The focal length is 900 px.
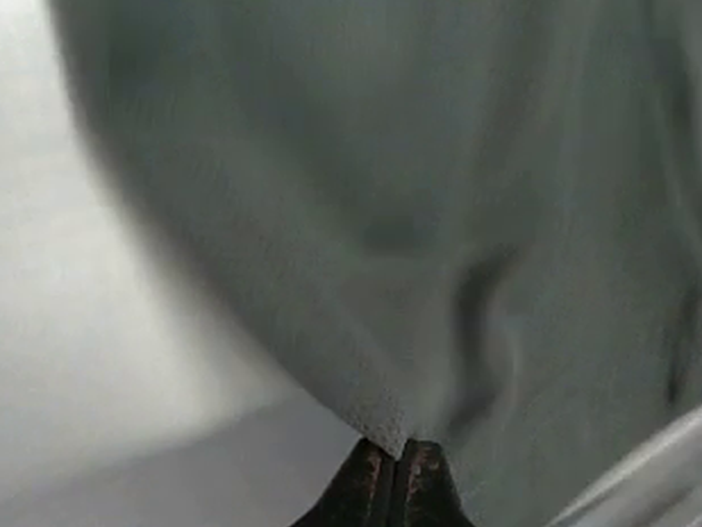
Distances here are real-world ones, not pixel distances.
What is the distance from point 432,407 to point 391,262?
1.37 inches

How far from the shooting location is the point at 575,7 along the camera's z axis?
0.183 m

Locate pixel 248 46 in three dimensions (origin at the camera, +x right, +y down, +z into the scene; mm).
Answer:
(-16, -35, 151)

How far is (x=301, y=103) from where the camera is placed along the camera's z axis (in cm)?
15.8

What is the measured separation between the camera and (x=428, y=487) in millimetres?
115

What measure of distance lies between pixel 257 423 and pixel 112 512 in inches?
1.21

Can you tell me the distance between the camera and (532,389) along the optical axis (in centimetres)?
20.2

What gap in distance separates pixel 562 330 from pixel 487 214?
0.121ft

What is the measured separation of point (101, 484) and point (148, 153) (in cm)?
5.9

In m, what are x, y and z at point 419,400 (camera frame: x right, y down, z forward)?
(0.015, 0.029, 0.187)

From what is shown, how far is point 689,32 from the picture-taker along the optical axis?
0.202 meters

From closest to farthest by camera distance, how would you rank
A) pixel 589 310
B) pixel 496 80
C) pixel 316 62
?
pixel 316 62 → pixel 496 80 → pixel 589 310

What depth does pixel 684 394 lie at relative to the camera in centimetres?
22.6

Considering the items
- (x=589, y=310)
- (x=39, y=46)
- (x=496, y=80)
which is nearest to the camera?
(x=39, y=46)

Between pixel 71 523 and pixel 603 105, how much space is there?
13.7cm

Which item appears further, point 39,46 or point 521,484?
point 521,484

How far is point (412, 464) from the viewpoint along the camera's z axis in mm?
127

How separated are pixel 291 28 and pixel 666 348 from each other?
12.6 cm

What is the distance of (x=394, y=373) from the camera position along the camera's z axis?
0.598 ft

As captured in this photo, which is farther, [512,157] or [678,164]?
[678,164]

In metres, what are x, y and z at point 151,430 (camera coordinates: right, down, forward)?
(-0.036, 0.030, 0.161)

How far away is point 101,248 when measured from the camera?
148mm

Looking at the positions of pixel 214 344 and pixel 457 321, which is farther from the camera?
pixel 457 321
